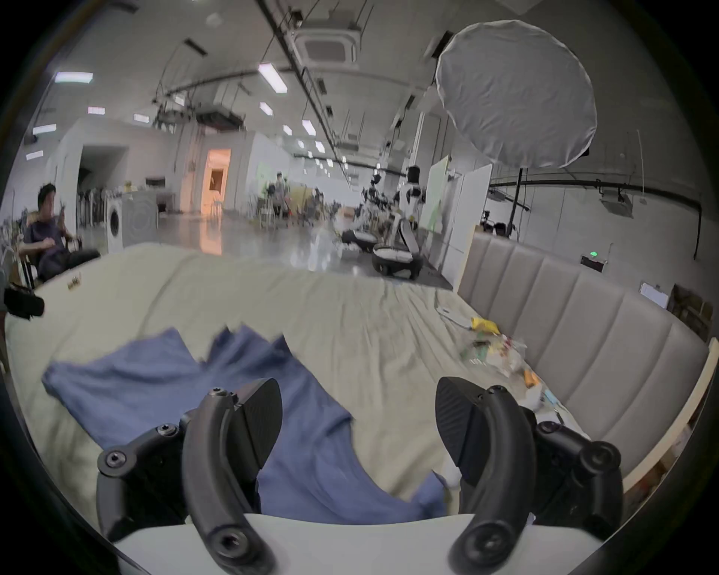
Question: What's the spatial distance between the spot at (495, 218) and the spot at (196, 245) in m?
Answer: approximately 8.0 m

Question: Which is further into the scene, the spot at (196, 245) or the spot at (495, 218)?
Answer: the spot at (495, 218)

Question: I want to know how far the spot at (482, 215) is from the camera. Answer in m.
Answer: approximately 2.3 m

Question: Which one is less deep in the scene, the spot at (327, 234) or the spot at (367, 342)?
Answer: the spot at (367, 342)

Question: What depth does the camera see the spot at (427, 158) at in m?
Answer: approximately 5.1 m

